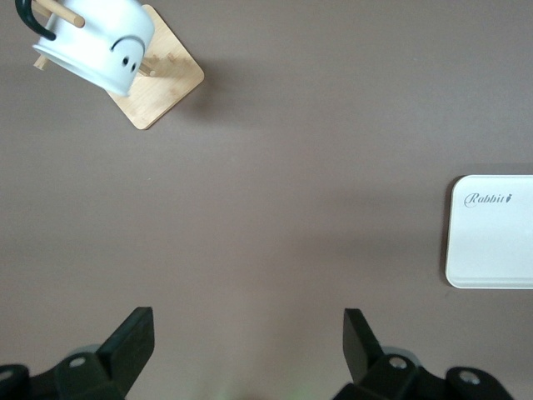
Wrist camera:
How far are the tips of the gripper jaws from the black handle? 0.313 m
How far are the tips of the gripper jaws from the cup? 0.293 m
